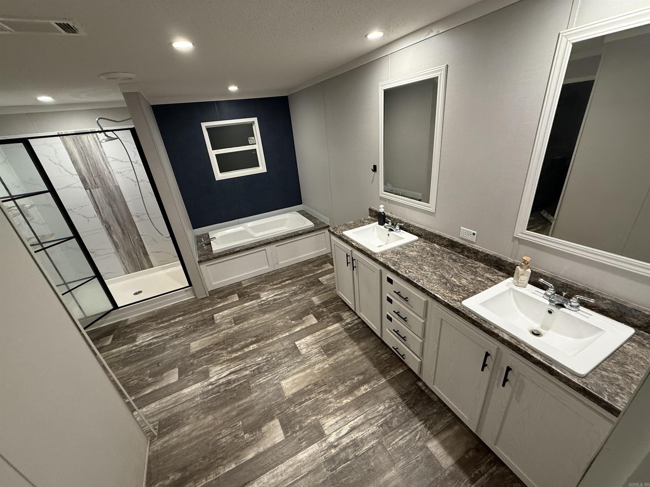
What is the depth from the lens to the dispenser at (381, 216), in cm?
257.9
